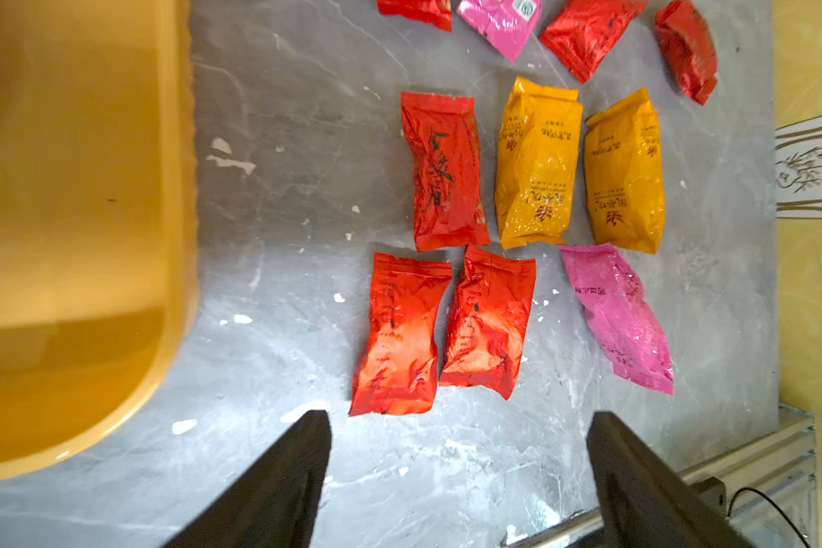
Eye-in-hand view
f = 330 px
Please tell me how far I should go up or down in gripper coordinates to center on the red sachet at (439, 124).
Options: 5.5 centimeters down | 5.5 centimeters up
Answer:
5.5 centimeters up
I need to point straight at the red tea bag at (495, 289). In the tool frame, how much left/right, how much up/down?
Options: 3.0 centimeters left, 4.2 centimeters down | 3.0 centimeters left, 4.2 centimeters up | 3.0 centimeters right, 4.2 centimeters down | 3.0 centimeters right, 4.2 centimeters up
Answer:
3.0 centimeters right, 4.2 centimeters down
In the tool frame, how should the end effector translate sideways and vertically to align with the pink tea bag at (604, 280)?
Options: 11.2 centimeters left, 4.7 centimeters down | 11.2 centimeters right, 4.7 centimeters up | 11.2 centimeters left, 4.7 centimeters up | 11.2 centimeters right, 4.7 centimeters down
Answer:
11.2 centimeters right, 4.7 centimeters down
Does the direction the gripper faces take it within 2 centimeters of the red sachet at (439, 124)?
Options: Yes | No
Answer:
No
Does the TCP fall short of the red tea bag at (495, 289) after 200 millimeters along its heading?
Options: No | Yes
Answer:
No
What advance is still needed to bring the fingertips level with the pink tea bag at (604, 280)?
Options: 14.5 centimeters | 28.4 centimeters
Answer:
14.5 centimeters
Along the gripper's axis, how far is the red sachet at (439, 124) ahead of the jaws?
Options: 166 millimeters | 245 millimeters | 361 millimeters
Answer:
166 millimeters
